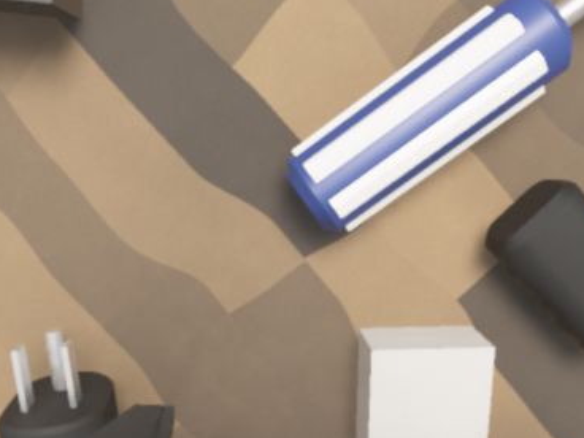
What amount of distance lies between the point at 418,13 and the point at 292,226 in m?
0.065

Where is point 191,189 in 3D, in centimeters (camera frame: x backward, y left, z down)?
(-18.6, 2.8, -0.8)

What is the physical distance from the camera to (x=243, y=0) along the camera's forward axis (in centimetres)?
17.9

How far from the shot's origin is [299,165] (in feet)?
0.551

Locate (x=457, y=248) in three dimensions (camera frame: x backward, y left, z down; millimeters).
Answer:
(-195, -48, 9)

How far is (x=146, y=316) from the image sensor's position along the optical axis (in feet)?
0.625

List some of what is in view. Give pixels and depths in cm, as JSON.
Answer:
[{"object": "block", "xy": [422, 413], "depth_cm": 18.4}, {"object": "screwdriver", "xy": [454, 92], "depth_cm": 16.4}, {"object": "plug", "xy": [581, 270], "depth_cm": 17.7}]

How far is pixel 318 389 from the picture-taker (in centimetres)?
19.9

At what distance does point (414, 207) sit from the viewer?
0.192 metres

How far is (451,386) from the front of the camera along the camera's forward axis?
183mm

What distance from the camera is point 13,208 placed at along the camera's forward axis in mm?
182

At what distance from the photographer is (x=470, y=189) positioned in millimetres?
193
